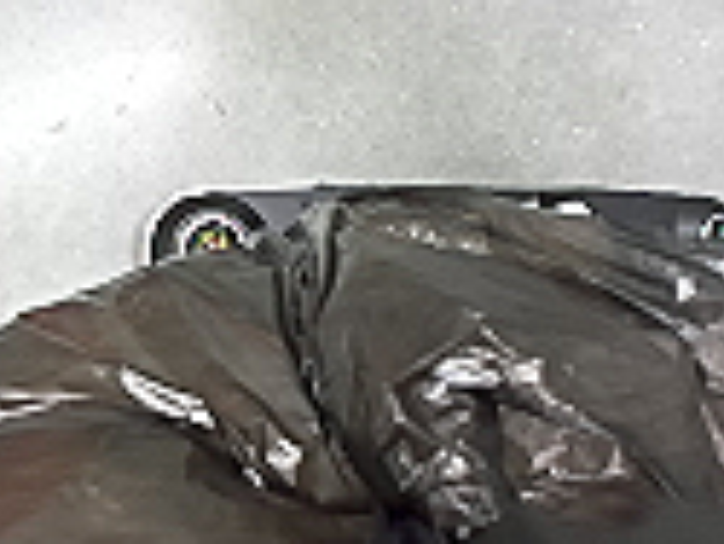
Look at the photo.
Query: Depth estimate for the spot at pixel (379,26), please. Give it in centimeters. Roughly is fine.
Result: 84 centimeters.
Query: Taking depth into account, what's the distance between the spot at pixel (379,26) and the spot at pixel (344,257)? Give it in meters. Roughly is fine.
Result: 0.80 meters.
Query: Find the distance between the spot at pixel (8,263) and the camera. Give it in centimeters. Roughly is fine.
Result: 67 centimeters.
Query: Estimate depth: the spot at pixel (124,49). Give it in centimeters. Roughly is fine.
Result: 73 centimeters.
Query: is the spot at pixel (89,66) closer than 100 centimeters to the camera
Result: Yes.
